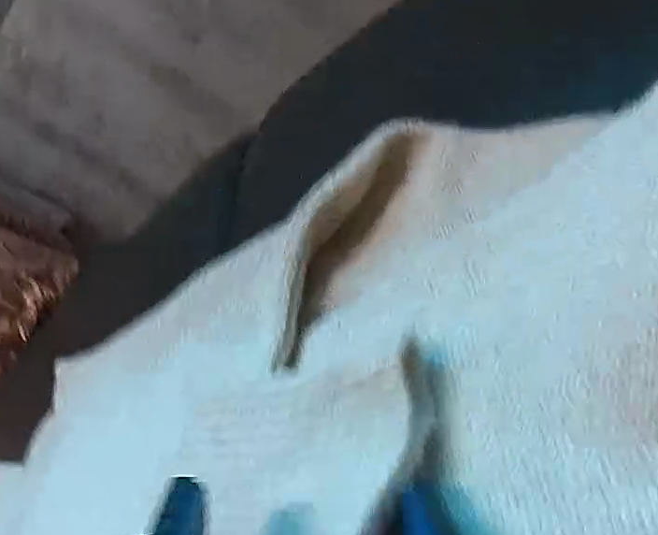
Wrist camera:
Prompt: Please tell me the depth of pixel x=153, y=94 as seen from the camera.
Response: 63.5 cm

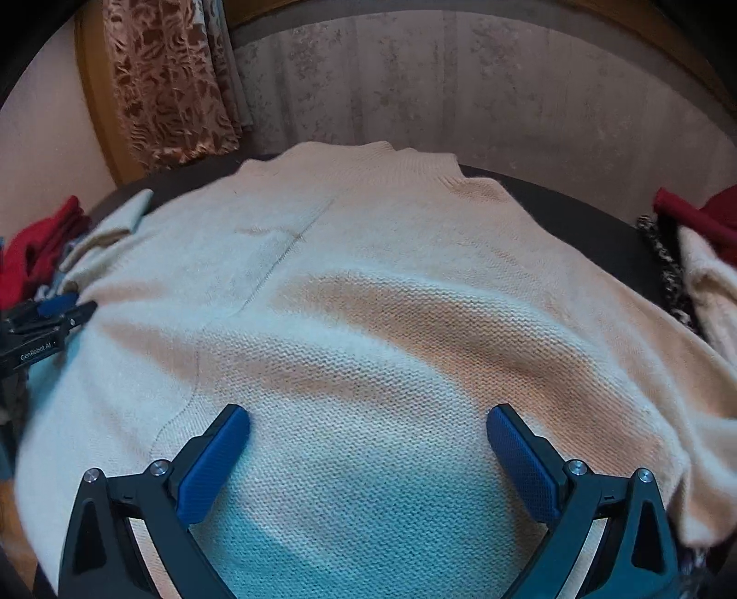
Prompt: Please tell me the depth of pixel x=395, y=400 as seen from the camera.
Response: 10.8 cm

